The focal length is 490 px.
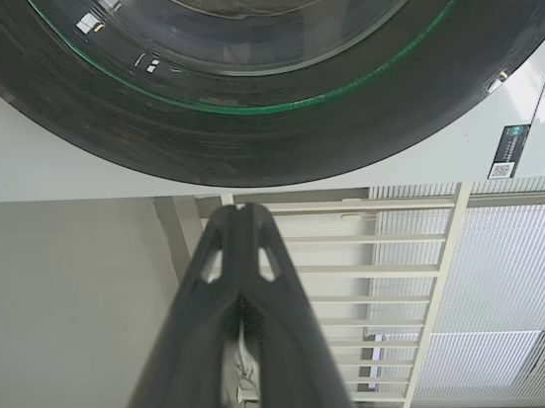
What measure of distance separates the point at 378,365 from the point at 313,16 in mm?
2150

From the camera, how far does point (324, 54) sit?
0.407 m

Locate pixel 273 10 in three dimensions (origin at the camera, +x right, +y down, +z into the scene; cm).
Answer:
(0.1, -16.5, 39.9)

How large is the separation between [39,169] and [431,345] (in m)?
2.274

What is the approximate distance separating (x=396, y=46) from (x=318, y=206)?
134.2 cm

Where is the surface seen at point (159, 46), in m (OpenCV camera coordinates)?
(-0.099, -0.139, 0.409)

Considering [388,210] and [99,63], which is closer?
[99,63]

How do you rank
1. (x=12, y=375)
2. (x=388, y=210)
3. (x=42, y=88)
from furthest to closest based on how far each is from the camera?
(x=388, y=210) > (x=12, y=375) > (x=42, y=88)

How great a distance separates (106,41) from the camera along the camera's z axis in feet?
1.287

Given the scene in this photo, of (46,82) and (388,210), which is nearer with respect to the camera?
(46,82)

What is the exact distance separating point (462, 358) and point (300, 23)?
2399 millimetres

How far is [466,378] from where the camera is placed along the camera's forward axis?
8.375 feet

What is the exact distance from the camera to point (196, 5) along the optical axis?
1.313 ft

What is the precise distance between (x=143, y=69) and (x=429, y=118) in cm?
24.5

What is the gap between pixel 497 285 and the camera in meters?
2.089

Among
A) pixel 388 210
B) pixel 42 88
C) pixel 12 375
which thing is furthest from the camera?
pixel 388 210

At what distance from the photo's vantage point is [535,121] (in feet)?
1.333

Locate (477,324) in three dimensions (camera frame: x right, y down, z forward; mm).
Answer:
(923, 543, 2258)

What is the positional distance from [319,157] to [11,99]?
0.865 feet

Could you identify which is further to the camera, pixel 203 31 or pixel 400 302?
pixel 400 302

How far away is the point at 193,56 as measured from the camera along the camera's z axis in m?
0.416

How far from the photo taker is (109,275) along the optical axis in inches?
51.35

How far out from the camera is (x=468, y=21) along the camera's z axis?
0.351 metres
